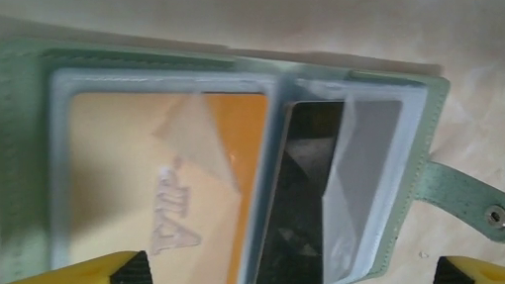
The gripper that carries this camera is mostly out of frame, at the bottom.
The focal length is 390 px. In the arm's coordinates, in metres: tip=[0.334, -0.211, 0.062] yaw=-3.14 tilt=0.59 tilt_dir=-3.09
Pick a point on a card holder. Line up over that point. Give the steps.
Card holder: pixel (19, 167)
Where the gripper would land: (225, 197)
Offset right in the image ≈ -0.050 m
Offset up in the image ≈ 0.022 m
Image right, in the arm's axes = (cos(yaw), sin(yaw)) = (cos(-3.14), sin(-3.14)) = (-1.000, -0.002)
Image up, in the arm's axes = (-sin(yaw), cos(yaw)) = (0.002, -1.000)
Move = offset right * image right + offset up * image up = -0.050 * (-1.000, -0.002) + 0.022 * (0.002, -1.000) = (0.050, -0.022) m
Goal = tip + move = (0.334, -0.211) + (0.050, -0.022) = (0.384, -0.233) m
Distance to move = sqrt(0.050^2 + (-0.022)^2) = 0.055 m
Lined up to begin with (within 0.02 m)? 0.055 >= 0.02, so no
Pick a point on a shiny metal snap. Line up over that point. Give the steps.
Shiny metal snap: pixel (494, 218)
Where the gripper would land: (225, 197)
Offset right in the image ≈ 0.113 m
Offset up in the image ≈ -0.035 m
Image right, in the arm's axes = (cos(yaw), sin(yaw)) = (cos(-3.14), sin(-3.14)) = (-1.000, -0.002)
Image up, in the arm's axes = (-sin(yaw), cos(yaw)) = (0.002, -1.000)
Move = offset right * image right + offset up * image up = 0.113 * (-1.000, -0.002) + (-0.035) * (0.002, -1.000) = (-0.113, 0.035) m
Goal = tip + move = (0.334, -0.211) + (-0.113, 0.035) = (0.221, -0.176) m
Distance to move = sqrt((-0.113)^2 + 0.035^2) = 0.118 m
Lined up to begin with (within 0.02 m)? 0.118 >= 0.02, so no
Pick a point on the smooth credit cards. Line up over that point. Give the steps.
Smooth credit cards: pixel (108, 187)
Where the gripper would land: (225, 197)
Offset right in the image ≈ -0.031 m
Offset up in the image ≈ 0.015 m
Image right, in the arm's axes = (cos(yaw), sin(yaw)) = (cos(-3.14), sin(-3.14)) = (-1.000, -0.002)
Image up, in the arm's axes = (-sin(yaw), cos(yaw)) = (0.002, -1.000)
Move = offset right * image right + offset up * image up = -0.031 * (-1.000, -0.002) + 0.015 * (0.002, -1.000) = (0.031, -0.015) m
Goal = tip + move = (0.334, -0.211) + (0.031, -0.015) = (0.365, -0.226) m
Distance to move = sqrt(0.031^2 + (-0.015)^2) = 0.034 m
Lined up to begin with (within 0.02 m)? 0.034 >= 0.02, so no
